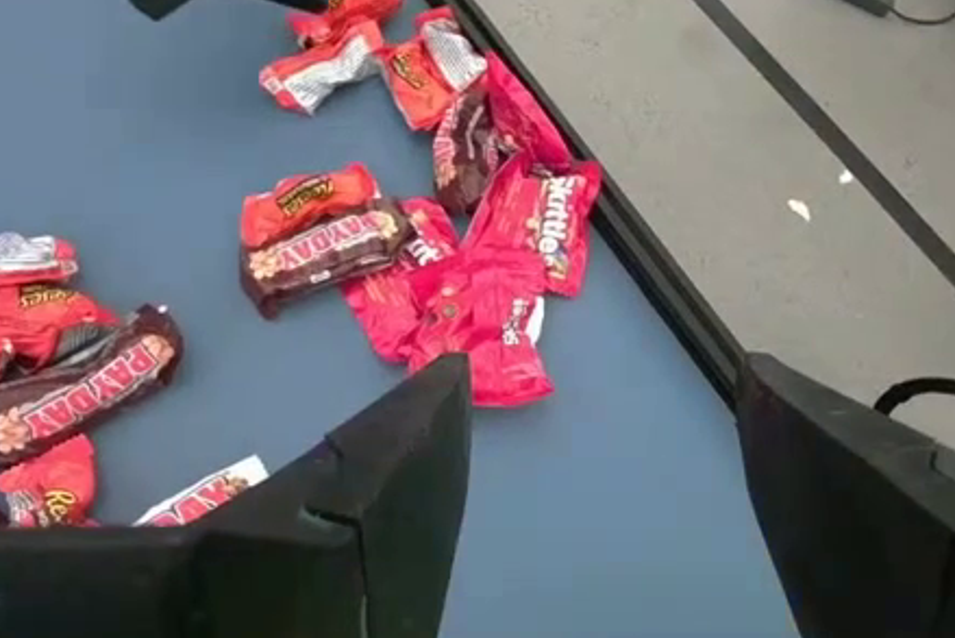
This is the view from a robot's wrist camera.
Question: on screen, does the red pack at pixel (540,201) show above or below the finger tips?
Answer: above

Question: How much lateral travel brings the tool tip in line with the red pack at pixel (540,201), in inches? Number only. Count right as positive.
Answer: -0.5

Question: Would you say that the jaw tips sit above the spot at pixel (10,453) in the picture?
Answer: yes

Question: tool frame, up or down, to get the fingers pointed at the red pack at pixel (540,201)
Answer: down

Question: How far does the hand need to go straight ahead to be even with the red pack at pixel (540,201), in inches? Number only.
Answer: 11.5

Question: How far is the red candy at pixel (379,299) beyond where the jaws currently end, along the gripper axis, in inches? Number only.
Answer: 9.7

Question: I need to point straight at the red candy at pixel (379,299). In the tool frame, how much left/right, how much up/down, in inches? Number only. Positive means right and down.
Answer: [-3.8, 3.7]

